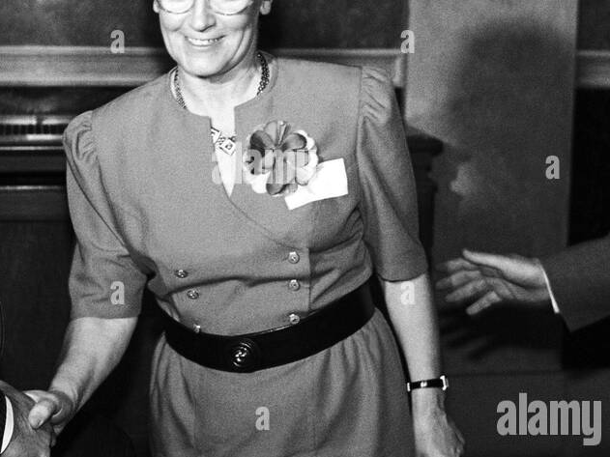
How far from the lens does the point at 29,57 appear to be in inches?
171

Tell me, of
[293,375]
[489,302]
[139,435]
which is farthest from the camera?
[139,435]

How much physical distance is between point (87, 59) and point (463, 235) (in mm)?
1371

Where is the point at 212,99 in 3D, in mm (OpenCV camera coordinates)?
(-161, -225, 2414)

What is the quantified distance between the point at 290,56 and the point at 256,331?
230 cm

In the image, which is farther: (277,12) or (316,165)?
(277,12)

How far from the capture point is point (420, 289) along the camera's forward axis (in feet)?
8.27

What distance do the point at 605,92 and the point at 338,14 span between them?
101cm

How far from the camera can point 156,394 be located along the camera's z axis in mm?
2510

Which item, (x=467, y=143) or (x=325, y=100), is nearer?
(x=325, y=100)

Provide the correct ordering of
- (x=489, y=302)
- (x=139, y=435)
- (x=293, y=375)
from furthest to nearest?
(x=139, y=435)
(x=489, y=302)
(x=293, y=375)

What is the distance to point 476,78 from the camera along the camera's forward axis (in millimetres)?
4596

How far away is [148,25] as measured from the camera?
4414 millimetres

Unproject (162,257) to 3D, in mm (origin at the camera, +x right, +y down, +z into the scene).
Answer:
(-242, 49, 2370)

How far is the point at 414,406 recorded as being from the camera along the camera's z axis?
8.33ft

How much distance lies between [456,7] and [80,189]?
236cm

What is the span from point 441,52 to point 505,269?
1.79m

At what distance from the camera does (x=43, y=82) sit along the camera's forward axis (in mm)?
4333

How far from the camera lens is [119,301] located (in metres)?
2.48

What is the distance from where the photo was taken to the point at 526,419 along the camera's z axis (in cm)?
490

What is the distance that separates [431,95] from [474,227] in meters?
0.47

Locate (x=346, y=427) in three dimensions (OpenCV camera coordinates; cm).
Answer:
(7, 35, 243)
